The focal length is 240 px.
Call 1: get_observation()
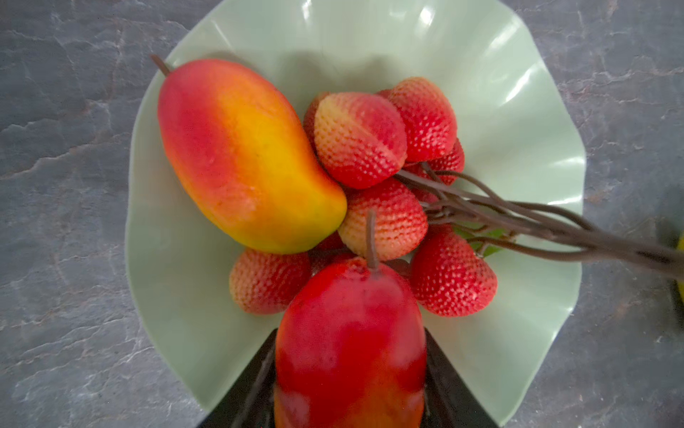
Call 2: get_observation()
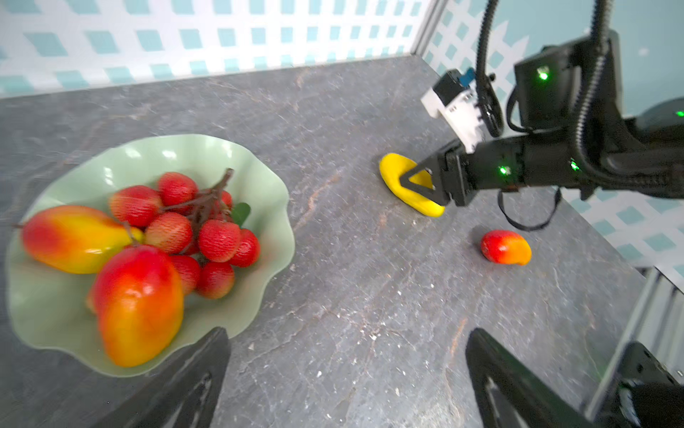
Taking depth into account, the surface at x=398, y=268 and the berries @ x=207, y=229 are 24.3 centimetres apart.
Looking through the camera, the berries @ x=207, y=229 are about 22.9 centimetres away.
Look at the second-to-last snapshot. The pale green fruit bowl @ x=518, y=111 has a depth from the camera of 14.2 centimetres.
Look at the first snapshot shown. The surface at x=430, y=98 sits 10.7 centimetres from the camera.
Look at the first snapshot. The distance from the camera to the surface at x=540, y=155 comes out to 14.0 centimetres.
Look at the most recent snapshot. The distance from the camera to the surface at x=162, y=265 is 18.3 centimetres.
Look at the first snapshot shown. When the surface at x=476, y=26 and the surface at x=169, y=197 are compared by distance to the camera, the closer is the surface at x=169, y=197.
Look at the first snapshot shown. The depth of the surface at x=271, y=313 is 11.3 centimetres.
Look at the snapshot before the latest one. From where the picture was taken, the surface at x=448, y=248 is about 11.4 centimetres away.
